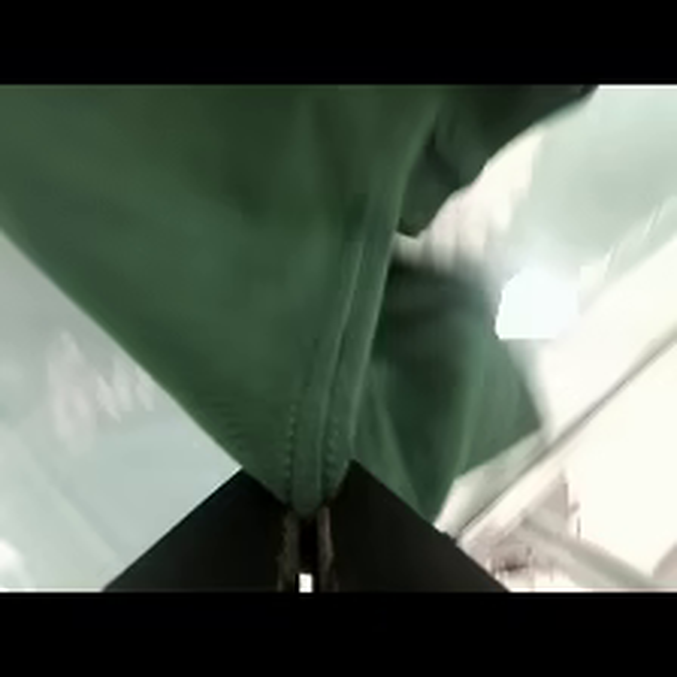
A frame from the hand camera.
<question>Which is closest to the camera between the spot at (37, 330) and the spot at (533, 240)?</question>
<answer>spot at (37, 330)</answer>
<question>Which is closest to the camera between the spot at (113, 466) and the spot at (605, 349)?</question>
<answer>spot at (113, 466)</answer>
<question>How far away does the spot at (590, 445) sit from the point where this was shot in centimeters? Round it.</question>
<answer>44</answer>
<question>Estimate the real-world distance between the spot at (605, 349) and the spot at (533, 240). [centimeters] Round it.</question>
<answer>9</answer>
